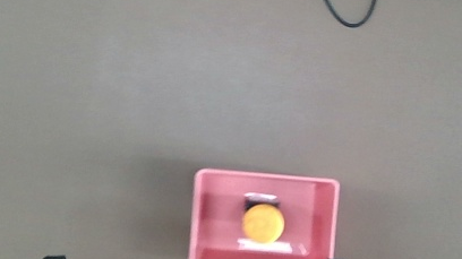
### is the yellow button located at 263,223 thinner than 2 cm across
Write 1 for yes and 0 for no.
0

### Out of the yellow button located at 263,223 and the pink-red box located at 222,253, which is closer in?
Between the yellow button located at 263,223 and the pink-red box located at 222,253, the one that comes first in depth is the yellow button.

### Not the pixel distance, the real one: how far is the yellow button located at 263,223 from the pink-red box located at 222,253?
The 3D distance between the yellow button located at 263,223 and the pink-red box located at 222,253 comes to 0.093 m.

